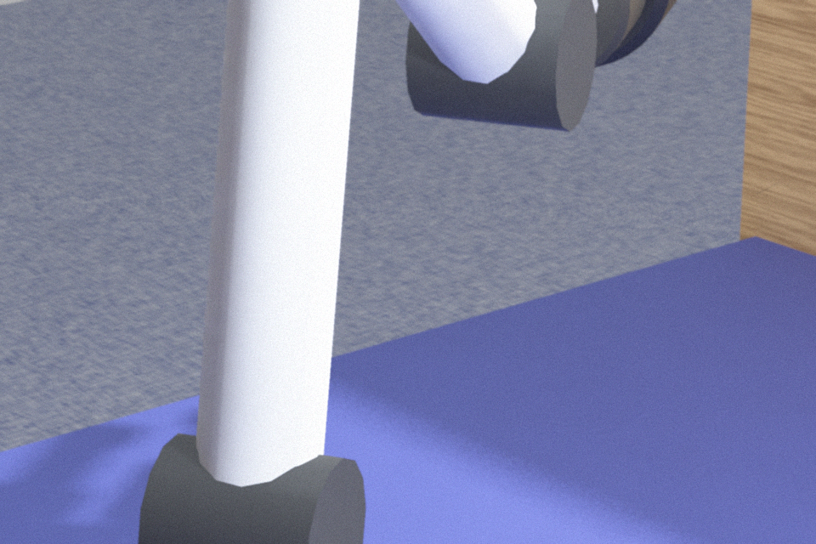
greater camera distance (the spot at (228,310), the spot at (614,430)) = spot at (614,430)
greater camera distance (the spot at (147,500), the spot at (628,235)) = spot at (628,235)
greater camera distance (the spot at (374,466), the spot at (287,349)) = spot at (374,466)
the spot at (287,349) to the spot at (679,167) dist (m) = 4.06
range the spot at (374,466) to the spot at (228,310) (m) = 0.41
